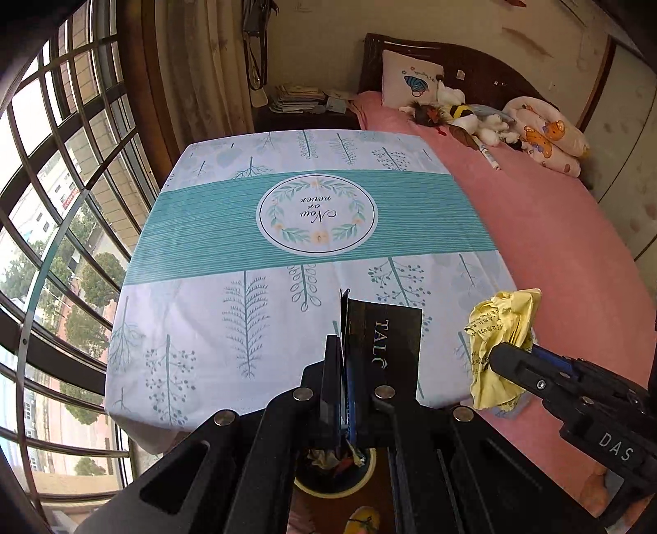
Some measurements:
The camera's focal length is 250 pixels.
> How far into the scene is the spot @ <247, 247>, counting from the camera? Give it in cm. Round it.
Approximately 36 centimeters.
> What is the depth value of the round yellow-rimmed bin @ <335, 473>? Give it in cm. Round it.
Approximately 61 centimeters.
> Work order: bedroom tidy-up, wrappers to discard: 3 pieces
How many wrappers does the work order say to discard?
3 pieces
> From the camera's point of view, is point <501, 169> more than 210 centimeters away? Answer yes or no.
No.
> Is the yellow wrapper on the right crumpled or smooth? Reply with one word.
Crumpled
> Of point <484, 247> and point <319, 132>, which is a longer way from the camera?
Point <319, 132>.
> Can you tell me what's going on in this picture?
In a bedroom with a barred window, a gripper holds a black packet above a bin, beside a cloth-covered surface and a pink bed with soft toys, while a second gripper on the right holds a crumpled yellow wrapper.
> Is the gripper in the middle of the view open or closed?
The gripper is closed on a black packet.
